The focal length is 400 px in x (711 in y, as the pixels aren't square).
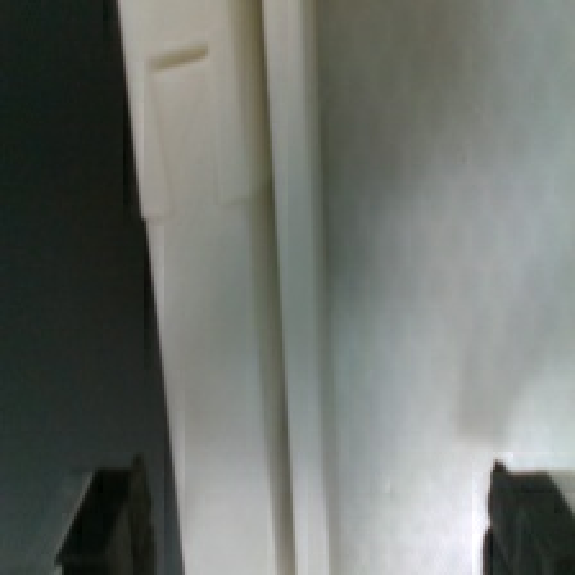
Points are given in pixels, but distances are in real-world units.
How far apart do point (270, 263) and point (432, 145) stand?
4.2cm

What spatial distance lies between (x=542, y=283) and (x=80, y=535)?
100 millimetres

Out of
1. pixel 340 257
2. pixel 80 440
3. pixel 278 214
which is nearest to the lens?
pixel 278 214

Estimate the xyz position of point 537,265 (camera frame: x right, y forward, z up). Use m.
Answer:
(0.057, 0.094, 0.002)

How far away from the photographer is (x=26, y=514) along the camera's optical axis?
0.131 m

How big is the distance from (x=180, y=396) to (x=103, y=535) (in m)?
0.021

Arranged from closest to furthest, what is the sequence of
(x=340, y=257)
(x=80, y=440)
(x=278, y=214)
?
1. (x=278, y=214)
2. (x=340, y=257)
3. (x=80, y=440)

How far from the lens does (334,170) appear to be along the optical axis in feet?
0.326

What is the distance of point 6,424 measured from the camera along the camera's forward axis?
0.128 m

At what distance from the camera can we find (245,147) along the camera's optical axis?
77 mm

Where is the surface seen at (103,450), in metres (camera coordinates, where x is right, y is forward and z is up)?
(-0.057, 0.123, -0.028)

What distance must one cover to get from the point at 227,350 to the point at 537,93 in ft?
0.246

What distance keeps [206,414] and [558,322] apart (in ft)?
0.267

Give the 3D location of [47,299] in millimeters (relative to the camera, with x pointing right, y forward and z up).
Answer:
(-72, 120, -3)

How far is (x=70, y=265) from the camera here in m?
0.117

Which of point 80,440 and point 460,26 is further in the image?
point 80,440

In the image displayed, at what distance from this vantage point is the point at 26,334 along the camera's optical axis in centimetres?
12.3

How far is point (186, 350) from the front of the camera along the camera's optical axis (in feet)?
0.273

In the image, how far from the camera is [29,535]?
13.2cm

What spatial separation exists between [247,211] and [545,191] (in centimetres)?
6.8

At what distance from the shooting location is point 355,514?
4.32 inches

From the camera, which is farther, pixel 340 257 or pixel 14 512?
pixel 14 512

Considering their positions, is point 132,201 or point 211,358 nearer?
point 211,358
